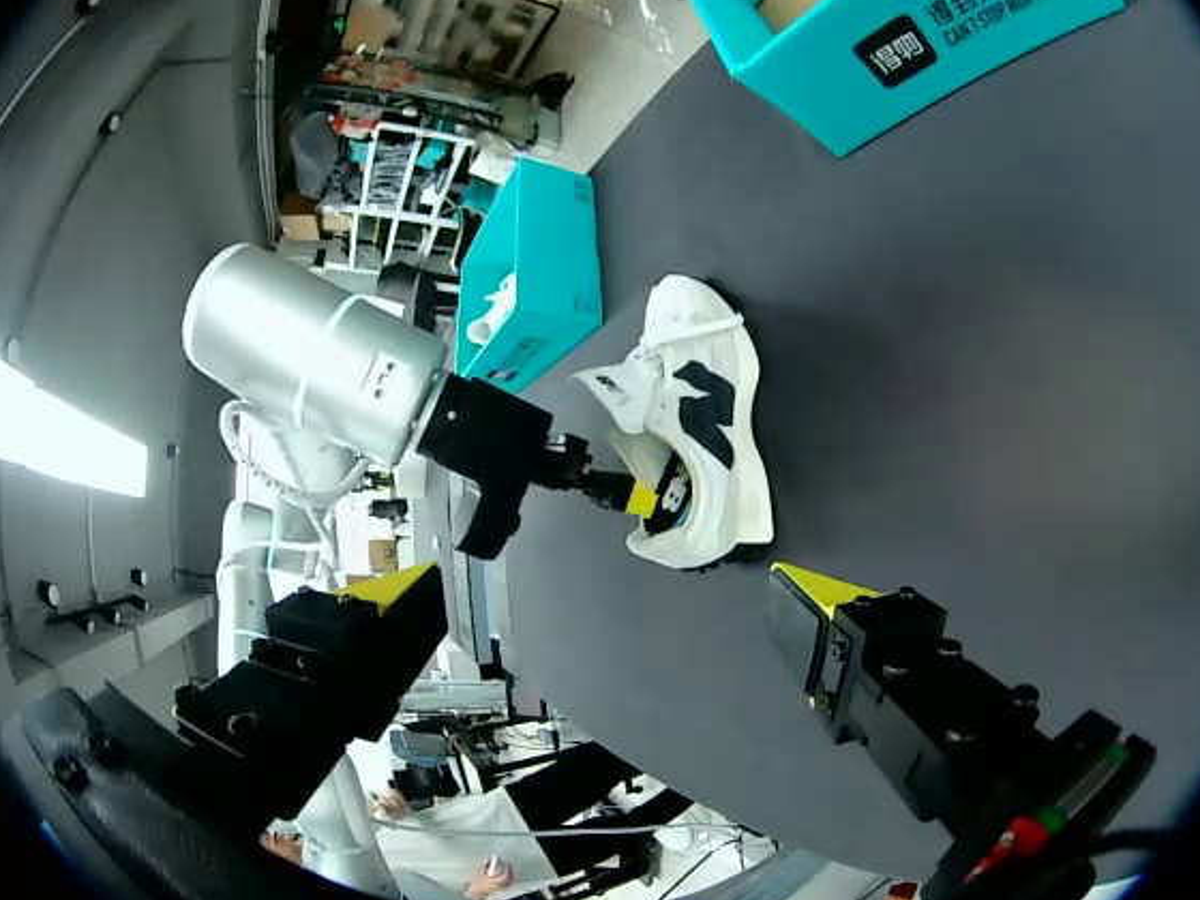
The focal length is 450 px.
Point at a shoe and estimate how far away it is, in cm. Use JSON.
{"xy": [682, 395], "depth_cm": 38.2}
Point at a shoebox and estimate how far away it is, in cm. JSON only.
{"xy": [538, 234], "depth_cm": 63.5}
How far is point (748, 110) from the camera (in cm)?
41.3
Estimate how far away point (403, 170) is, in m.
3.101
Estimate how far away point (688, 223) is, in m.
0.499
